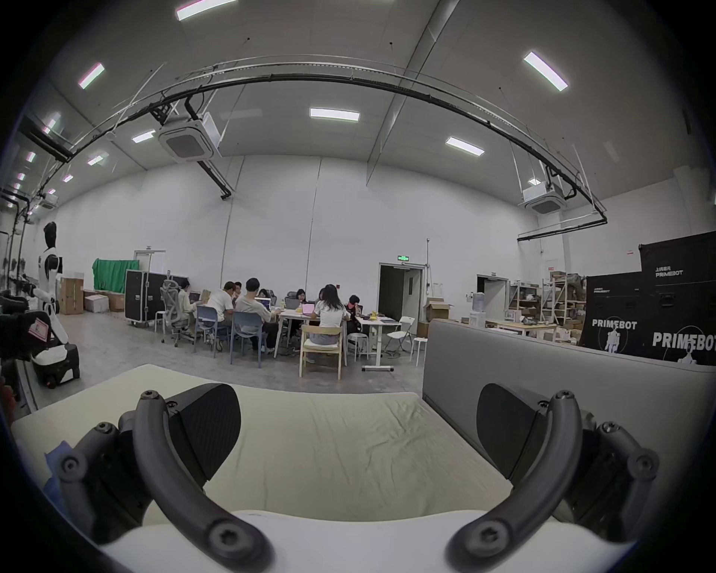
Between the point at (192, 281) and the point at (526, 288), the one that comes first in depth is the point at (192, 281).
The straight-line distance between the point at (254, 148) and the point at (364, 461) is 771 cm.
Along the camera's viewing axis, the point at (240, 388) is 110 cm out.
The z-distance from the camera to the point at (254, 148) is 536 cm.
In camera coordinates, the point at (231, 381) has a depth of 211 cm.
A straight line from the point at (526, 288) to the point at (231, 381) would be 1035 cm long.
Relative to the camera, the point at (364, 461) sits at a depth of 63 cm.
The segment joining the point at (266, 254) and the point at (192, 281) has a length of 261 cm.
